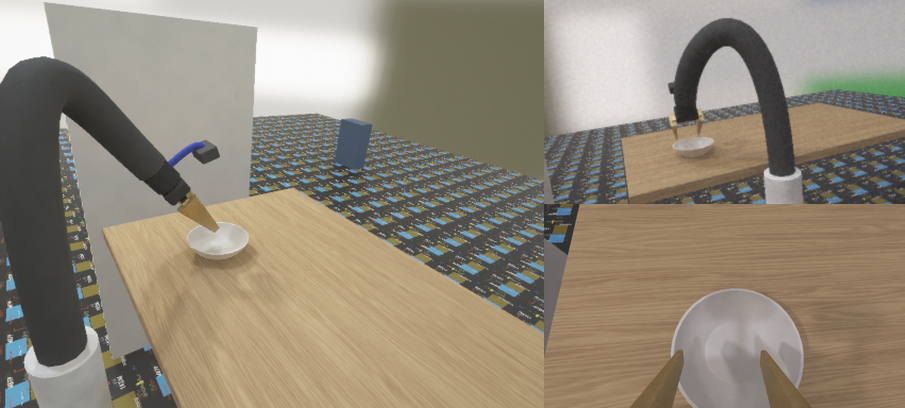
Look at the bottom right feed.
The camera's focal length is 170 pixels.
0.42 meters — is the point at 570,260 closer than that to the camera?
yes

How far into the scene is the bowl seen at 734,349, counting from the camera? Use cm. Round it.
It's 20 centimeters away.

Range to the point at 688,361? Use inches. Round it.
About 7 inches.

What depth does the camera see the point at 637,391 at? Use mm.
Its depth is about 187 millimeters.

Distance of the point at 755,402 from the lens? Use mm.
172 millimeters.

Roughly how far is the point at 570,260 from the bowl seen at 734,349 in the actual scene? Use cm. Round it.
About 25 centimeters, straight-line.

